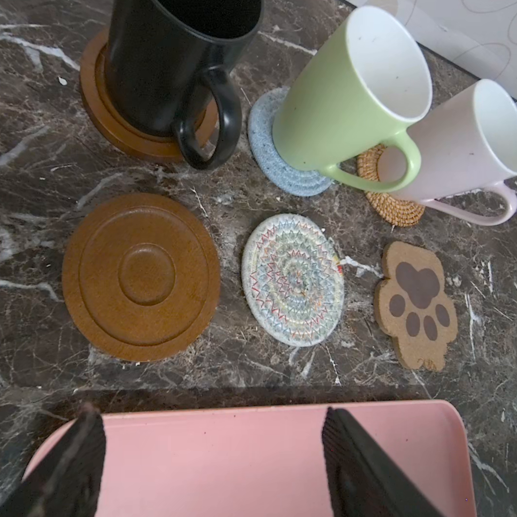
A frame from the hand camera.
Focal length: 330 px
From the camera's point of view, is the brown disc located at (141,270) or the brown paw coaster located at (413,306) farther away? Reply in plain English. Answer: That would be the brown paw coaster.
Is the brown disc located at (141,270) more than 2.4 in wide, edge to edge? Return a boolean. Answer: true
